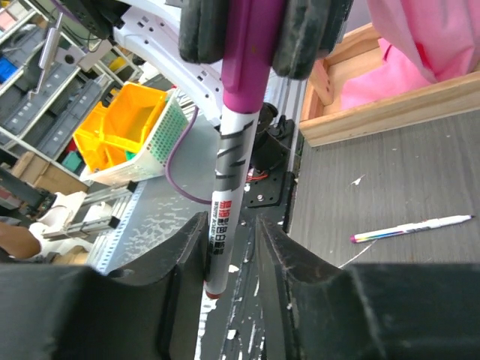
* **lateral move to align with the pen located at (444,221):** right 23.6cm
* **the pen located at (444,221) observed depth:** 32.7cm
